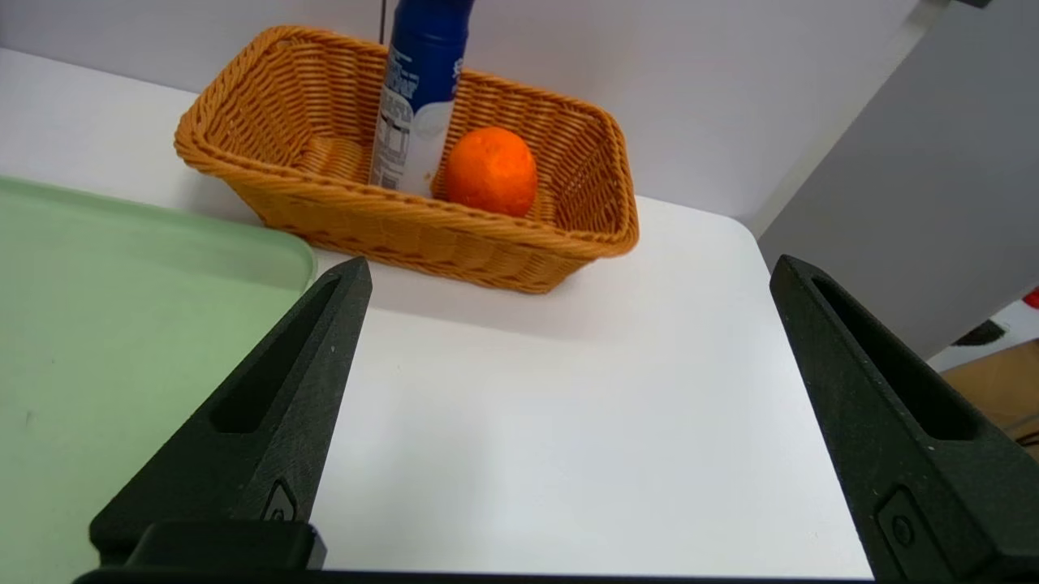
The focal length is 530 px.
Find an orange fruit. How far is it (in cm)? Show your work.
Pixel: (489, 171)
Edges: (448, 157), (536, 180)
Span in the image = sqrt((536 - 448)^2 + (180 - 157)^2) = 91 px
Physical span: about 6.8 cm
Depth = focal length * physical span / span in the image = 530 * 6.8 / 91 = 39.6 cm
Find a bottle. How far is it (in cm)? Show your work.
Pixel: (431, 25)
Edges: (383, 87), (454, 99)
Span in the image = sqrt((454 - 383)^2 + (99 - 87)^2) = 72 px
Physical span: about 4.6 cm
Depth = focal length * physical span / span in the image = 530 * 4.6 / 72 = 33.9 cm
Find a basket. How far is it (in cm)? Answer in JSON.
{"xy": [276, 130], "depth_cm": 40.6}
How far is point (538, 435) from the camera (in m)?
0.336
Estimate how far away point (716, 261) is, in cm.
51.3
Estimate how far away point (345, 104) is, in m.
0.453
